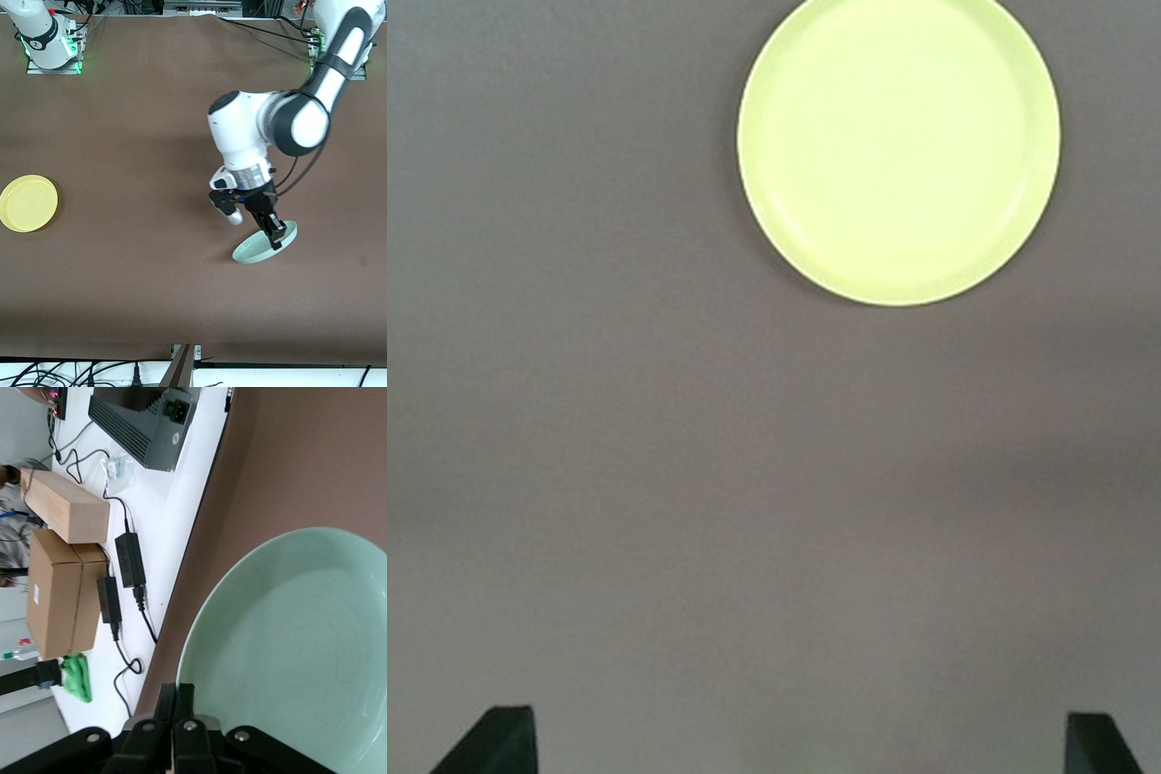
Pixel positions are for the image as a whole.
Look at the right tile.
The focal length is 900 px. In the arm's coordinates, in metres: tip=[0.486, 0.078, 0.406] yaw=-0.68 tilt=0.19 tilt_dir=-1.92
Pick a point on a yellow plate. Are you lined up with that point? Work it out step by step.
Yellow plate: pixel (900, 137)
Going straight down, the gripper lands at: (803, 314)
Error right in the image ≈ 0.059 m
Error up in the image ≈ 0.103 m
Image right, in the arm's axes = (cos(yaw), sin(yaw)) = (cos(-0.68), sin(-0.68)) = (0.778, -0.629)
Image up, in the arm's axes = (-sin(yaw), cos(yaw)) = (0.629, 0.778)
Move = error right × image right + error up × image up = 0.059 × (0.778, -0.629) + 0.103 × (0.629, 0.778) = (0.111, 0.043) m
Goal = tip + move = (0.486, 0.078) + (0.111, 0.043) = (0.597, 0.121) m
Distance to move = √(0.111² + 0.043²) = 0.119 m
Lined up (within 0.02 m)? 0.119 ≥ 0.02, so no
